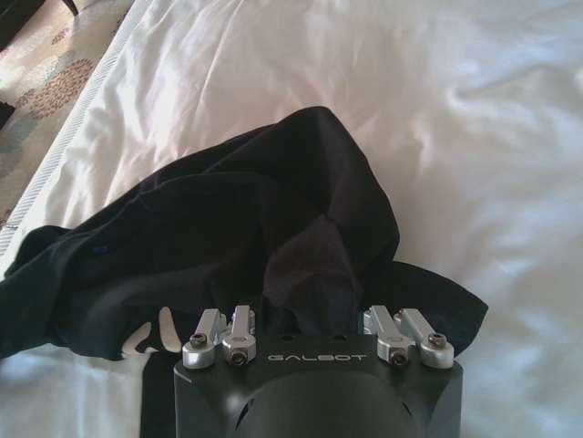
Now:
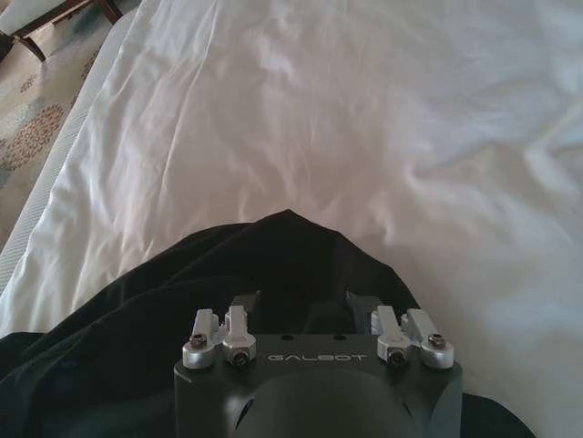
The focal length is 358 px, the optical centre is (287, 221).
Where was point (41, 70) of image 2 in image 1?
[73, 24]
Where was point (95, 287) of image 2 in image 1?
[127, 187]
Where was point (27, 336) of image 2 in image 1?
[60, 230]
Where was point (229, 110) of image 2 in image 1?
[271, 35]
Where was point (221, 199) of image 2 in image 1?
[258, 115]
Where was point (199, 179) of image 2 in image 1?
[237, 97]
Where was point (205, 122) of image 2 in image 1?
[246, 45]
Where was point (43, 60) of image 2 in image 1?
[75, 14]
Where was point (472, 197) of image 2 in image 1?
[515, 114]
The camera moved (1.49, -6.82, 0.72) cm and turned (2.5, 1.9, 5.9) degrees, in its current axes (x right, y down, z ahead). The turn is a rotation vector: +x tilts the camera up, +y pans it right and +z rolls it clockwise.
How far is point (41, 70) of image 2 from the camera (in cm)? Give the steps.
In image 1: (73, 24)
Lens distortion: small
Without the rotation = (73, 24) rotated by (-2.5, -1.9, -5.9) degrees = (43, 63)
Shift in y = 63 - 70 = -7 px, too small to triangulate
Estimated depth ≈ 304.0 cm
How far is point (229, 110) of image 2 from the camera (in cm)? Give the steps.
In image 1: (271, 35)
Lens distortion: small
Without the rotation = (271, 35) rotated by (-2.5, -1.9, -5.9) degrees = (242, 57)
Shift in y = 57 - 110 = -53 px
Pixels from centre = 57 - 221 = -164 px
Depth = (focal length × move down - pixels from centre × move ahead) / shift = (358 × (-6.82) - (-164) × 0.72) / (-53) = (-2441.56 - (-118.08)) / (-53) = -2323.48 / (-53) = 43.8 cm
